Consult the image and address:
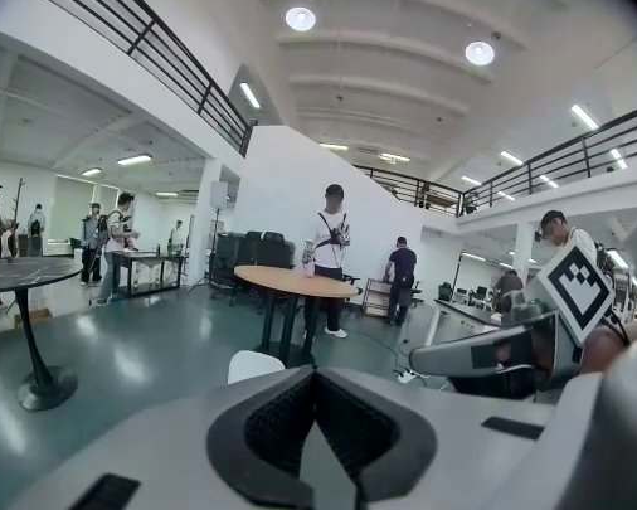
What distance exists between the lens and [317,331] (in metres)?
2.303

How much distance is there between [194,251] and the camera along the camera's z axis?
3039 millimetres

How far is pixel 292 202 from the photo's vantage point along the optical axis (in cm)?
372.5

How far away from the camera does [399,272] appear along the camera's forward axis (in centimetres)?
326.0

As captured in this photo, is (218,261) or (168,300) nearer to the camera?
(168,300)

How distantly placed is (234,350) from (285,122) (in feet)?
21.387

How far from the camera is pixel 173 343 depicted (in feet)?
4.252

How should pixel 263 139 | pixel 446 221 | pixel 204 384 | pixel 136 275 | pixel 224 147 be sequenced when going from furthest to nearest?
pixel 446 221, pixel 263 139, pixel 224 147, pixel 136 275, pixel 204 384

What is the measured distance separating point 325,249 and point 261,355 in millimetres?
1626

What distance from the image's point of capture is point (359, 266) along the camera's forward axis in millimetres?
3592

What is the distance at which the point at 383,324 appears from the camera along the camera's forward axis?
3.006m

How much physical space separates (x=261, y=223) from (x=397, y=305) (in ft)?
10.112

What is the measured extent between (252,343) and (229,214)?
18.650 feet

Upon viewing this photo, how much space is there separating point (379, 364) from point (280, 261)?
6.723 feet

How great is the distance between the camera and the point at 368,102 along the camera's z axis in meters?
5.051

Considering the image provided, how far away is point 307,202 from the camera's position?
3.695 metres

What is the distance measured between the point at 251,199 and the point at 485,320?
13.630 ft

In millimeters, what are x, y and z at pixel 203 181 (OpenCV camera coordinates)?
(-2076, -1381, 3070)

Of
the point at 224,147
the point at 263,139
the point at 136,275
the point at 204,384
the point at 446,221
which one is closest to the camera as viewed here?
the point at 204,384

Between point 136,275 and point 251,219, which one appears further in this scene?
point 251,219

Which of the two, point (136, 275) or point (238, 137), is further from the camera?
point (238, 137)

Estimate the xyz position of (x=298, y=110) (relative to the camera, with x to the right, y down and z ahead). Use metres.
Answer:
(-0.633, -5.142, 5.933)

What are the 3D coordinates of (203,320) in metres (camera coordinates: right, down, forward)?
(-1.315, 0.727, 1.868)
